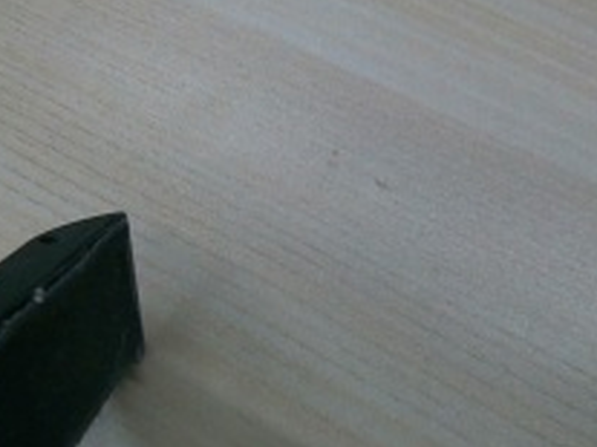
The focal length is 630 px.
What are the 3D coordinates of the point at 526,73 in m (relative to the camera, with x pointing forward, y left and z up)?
(0.116, -0.044, 0.029)

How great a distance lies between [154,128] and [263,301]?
40mm

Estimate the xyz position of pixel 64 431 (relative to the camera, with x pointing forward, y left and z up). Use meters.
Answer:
(0.072, 0.025, -0.022)

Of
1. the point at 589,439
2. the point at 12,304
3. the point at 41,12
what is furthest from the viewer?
the point at 41,12

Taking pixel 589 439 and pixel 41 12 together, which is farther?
pixel 41 12

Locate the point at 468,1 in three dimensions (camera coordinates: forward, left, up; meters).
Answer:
(0.124, -0.035, 0.046)

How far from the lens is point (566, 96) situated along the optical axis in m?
0.113

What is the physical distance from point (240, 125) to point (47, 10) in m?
0.050

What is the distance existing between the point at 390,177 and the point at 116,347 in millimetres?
53

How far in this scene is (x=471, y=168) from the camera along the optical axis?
109 millimetres

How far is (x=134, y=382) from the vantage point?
10.2 centimetres

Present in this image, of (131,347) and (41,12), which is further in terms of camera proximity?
(41,12)

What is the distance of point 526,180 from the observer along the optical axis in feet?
0.352

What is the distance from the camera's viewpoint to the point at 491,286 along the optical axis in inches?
3.97

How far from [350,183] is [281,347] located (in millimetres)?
31

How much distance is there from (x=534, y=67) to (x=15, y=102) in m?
0.099

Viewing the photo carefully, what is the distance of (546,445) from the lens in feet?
0.296

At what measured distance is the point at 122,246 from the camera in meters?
0.082

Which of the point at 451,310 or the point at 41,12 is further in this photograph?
the point at 41,12

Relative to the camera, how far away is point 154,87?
0.405ft

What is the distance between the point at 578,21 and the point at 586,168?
0.112 ft

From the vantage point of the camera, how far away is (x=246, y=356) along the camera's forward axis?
0.101 m

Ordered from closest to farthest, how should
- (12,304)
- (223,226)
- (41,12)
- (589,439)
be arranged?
(12,304), (589,439), (223,226), (41,12)
